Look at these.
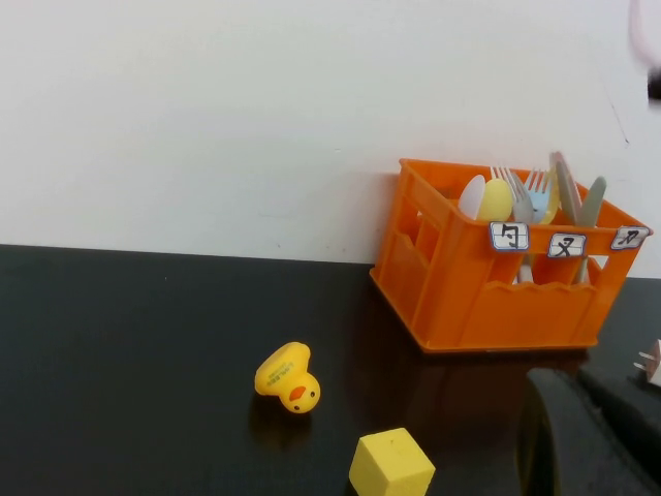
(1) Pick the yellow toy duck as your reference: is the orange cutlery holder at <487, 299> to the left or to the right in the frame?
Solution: Right
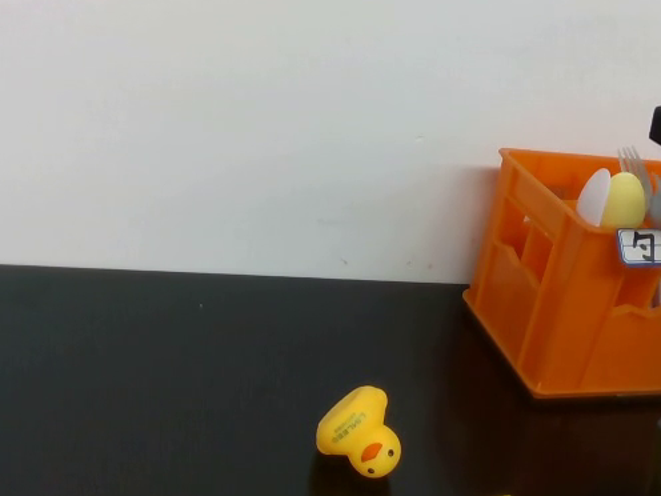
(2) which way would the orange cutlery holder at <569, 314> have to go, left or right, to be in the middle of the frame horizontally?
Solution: Left
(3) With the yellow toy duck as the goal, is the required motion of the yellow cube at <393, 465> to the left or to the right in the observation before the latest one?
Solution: Left
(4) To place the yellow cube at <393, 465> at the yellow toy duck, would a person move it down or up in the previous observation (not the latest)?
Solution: Up
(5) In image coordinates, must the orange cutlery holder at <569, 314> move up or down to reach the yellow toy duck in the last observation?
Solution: Down
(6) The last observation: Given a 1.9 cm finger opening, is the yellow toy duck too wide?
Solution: Yes
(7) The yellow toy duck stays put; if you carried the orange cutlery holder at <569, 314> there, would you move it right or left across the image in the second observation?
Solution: Left
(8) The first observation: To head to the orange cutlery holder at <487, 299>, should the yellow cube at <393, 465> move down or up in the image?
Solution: Up
